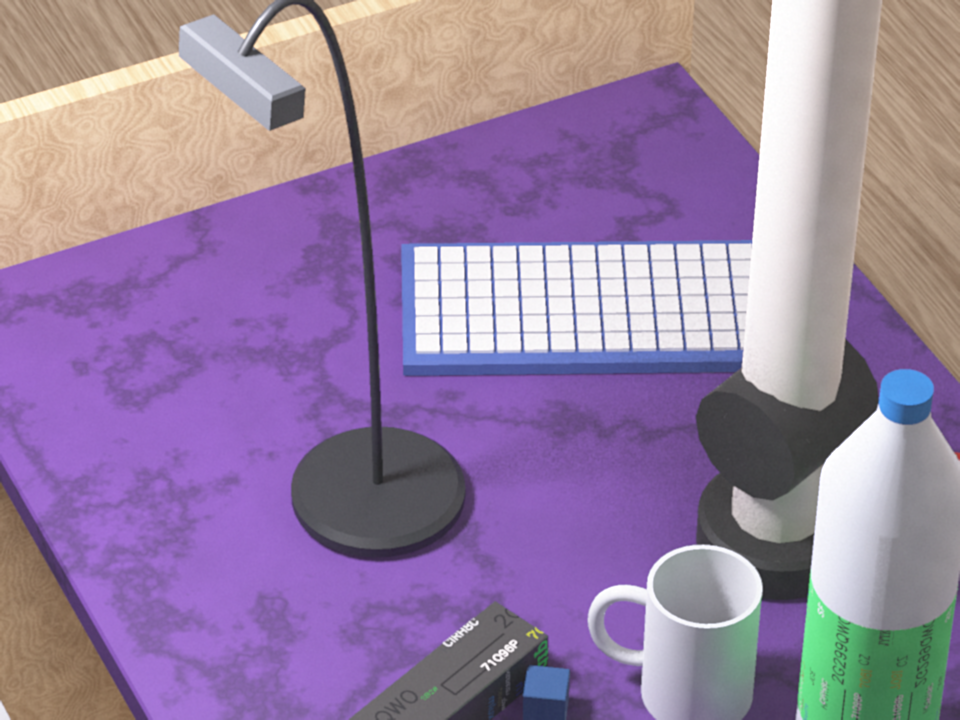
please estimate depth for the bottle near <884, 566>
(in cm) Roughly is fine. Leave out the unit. 207
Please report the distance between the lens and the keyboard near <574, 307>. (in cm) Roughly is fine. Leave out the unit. 253
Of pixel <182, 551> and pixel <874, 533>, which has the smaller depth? pixel <874, 533>
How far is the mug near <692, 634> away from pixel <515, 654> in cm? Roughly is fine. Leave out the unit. 13
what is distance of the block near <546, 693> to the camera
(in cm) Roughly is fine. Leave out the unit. 224
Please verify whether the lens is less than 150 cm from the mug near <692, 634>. nope
